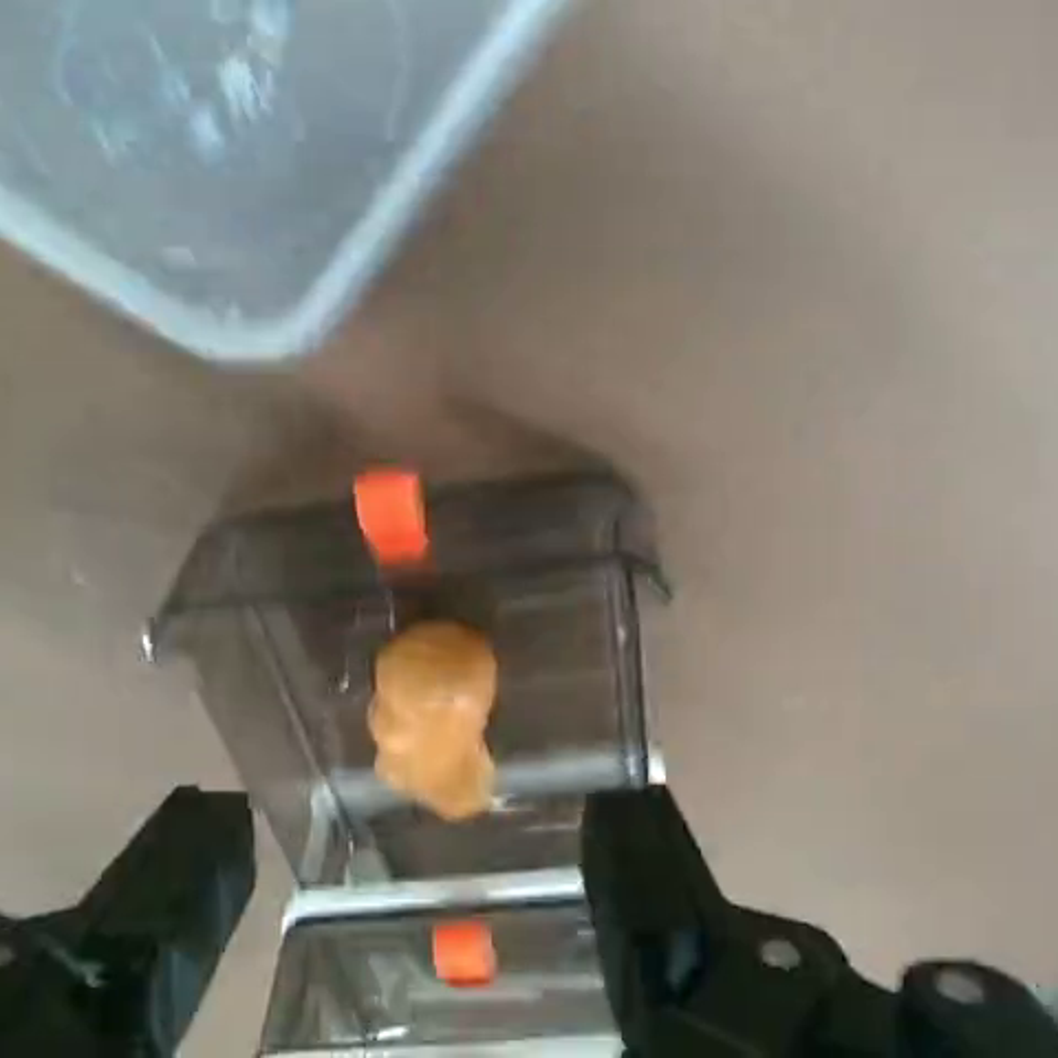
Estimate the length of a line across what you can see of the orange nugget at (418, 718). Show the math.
Actual span: about 3.5 cm
Endpoints: (366, 717), (488, 720)
Span in pixels = sqrt((488 - 366)^2 + (720 - 717)^2) = 122 px
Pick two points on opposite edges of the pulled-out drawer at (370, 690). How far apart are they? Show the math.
Actual span: about 14.9 cm
Endpoints: (208, 708), (642, 662)
Span in pixels = sqrt((642 - 208)^2 + (708 - 662)^2) = 436 px
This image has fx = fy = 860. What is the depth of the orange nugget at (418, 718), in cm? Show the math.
Depth = focal length * actual span / span in pixels = 860 * 3.5 / 122 = 24.7 cm
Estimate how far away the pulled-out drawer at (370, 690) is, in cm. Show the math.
Depth = focal length * actual span / span in pixels = 860 * 14.9 / 436 = 29.4 cm
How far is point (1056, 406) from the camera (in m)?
0.217
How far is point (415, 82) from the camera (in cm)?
17.7
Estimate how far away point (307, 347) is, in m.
0.212
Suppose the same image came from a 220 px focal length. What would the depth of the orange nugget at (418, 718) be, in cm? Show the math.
Depth = focal length * actual span / span in pixels = 220 * 3.5 / 122 = 6.3 cm
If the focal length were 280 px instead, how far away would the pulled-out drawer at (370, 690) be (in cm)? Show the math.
Depth = focal length * actual span / span in pixels = 280 * 14.9 / 436 = 9.6 cm
